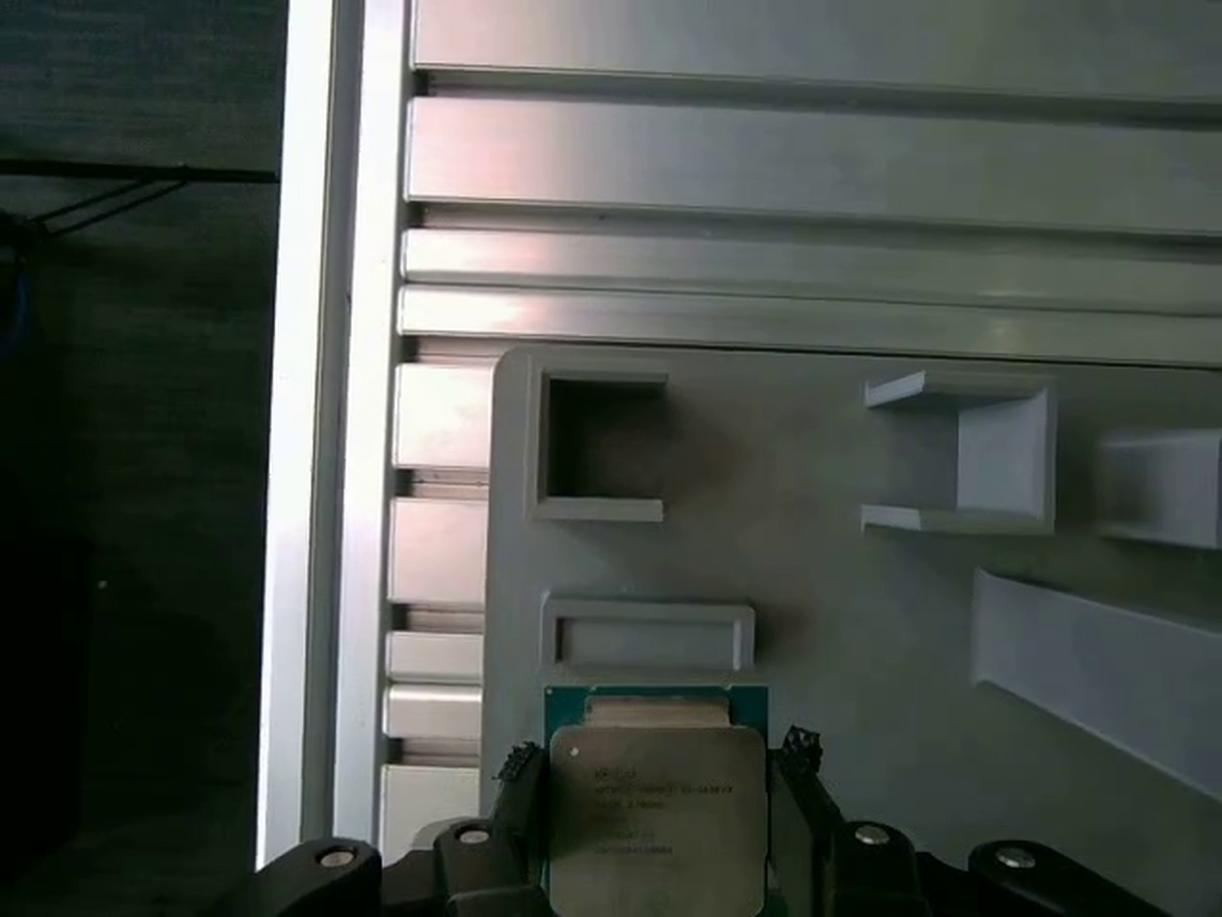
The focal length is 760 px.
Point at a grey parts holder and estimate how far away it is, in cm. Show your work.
Pixel: (995, 447)
Opposite edges: (957, 534), (962, 373)
Span in the image = √((962 - 957)² + (534 - 373)²) = 161 px
Actual span ≈ 3.9 cm
Distance = focal length · actual span / span in the image = 760 · 3.9 / 161 = 18.4 cm
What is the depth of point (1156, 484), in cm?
19.9
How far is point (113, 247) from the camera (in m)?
1.073
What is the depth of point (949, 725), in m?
0.219
